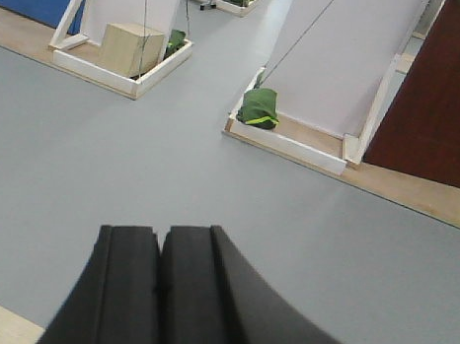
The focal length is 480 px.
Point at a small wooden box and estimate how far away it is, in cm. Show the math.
Location: (132, 47)
Opposite edges: (123, 75), (140, 25)
Apparent span = √((140 − 123)² + (75 − 25)²) = 53 px
Real span ≈ 31.1 cm
Distance = focal length × real span ÷ apparent span = 480 × 31.1 ÷ 53 = 281.7 cm
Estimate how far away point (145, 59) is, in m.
2.794
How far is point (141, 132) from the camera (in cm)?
229.8
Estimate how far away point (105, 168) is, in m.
1.945
